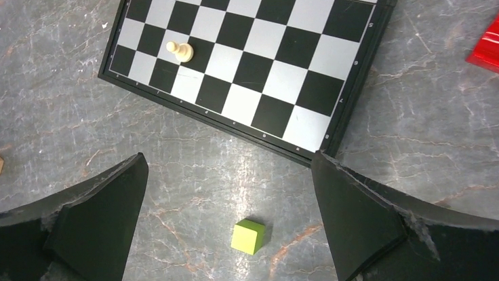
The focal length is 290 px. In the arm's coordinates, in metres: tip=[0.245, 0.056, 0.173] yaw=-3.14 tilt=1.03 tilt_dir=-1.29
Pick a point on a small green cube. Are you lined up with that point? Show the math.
Small green cube: pixel (248, 230)
Spot straight below the gripper: (292, 155)
Offset right in the image ~ -0.044 m
Offset up in the image ~ -0.075 m
Image right, in the arm's axes = (cos(yaw), sin(yaw)) = (cos(-3.14), sin(-3.14)) = (-1.000, -0.002)
Image up, in the arm's axes = (-sin(yaw), cos(yaw)) = (0.002, -1.000)
Move = offset right * image right + offset up * image up = -0.044 * (-1.000, -0.002) + (-0.075) * (0.002, -1.000) = (0.044, 0.075) m
New position = tip + move = (0.245, 0.056) + (0.044, 0.075) = (0.289, 0.131) m
Length of the move = sqrt(0.044**2 + 0.075**2) = 0.087 m
Lined up (within 0.02 m)? 0.087 >= 0.02, so no
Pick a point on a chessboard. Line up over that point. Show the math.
Chessboard: pixel (280, 23)
Spot straight below the gripper: (292, 155)
Offset right in the image ~ -0.010 m
Offset up in the image ~ 0.130 m
Image right, in the arm's axes = (cos(yaw), sin(yaw)) = (cos(-3.14), sin(-3.14)) = (-1.000, -0.002)
Image up, in the arm's axes = (-sin(yaw), cos(yaw)) = (0.002, -1.000)
Move = offset right * image right + offset up * image up = -0.010 * (-1.000, -0.002) + 0.130 * (0.002, -1.000) = (0.010, -0.130) m
New position = tip + move = (0.245, 0.056) + (0.010, -0.130) = (0.255, -0.074) m
Length of the move = sqrt(0.010**2 + (-0.130)**2) = 0.130 m
Lined up already (within 0.02 m)? 0.130 >= 0.02, so no
